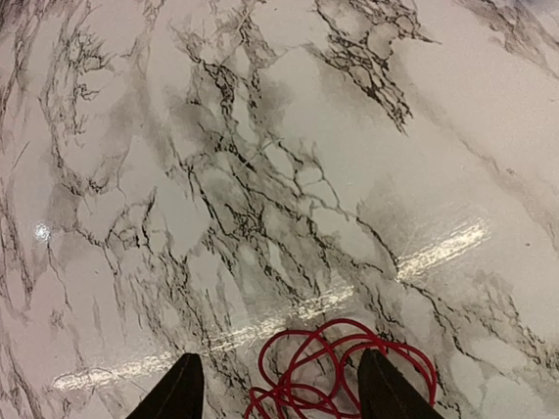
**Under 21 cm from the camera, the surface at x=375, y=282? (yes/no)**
Yes.

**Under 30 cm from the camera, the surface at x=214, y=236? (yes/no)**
Yes.

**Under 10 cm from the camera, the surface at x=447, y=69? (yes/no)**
No.

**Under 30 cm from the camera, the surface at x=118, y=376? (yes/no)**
Yes.

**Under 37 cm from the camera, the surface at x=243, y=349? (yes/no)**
Yes.

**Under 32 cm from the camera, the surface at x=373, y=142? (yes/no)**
Yes.

